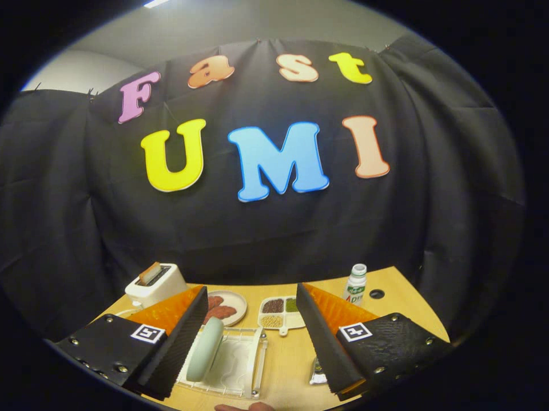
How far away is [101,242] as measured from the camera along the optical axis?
0.644m

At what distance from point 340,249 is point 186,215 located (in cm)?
63.3

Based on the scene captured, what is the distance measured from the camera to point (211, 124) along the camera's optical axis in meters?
0.614

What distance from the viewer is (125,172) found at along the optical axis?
0.616 metres

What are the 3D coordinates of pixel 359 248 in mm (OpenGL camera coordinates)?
(366, -201, -718)

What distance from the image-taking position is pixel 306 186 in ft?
2.193

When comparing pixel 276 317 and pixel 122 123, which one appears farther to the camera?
pixel 122 123

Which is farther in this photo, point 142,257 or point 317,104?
point 142,257

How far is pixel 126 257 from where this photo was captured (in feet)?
2.237

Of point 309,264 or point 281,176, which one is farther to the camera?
point 309,264

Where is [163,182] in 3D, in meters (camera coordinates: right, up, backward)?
(-0.432, 0.110, -0.638)

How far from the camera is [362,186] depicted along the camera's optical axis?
67.6cm

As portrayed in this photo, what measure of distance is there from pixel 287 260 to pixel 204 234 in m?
0.346

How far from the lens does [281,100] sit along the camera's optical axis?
61.1 cm

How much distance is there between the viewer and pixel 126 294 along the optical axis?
0.506 m

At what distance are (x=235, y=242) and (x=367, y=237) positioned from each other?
0.541m

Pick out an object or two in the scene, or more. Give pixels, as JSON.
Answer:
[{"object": "dish rack", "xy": [250, 365]}]

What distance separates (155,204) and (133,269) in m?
0.438
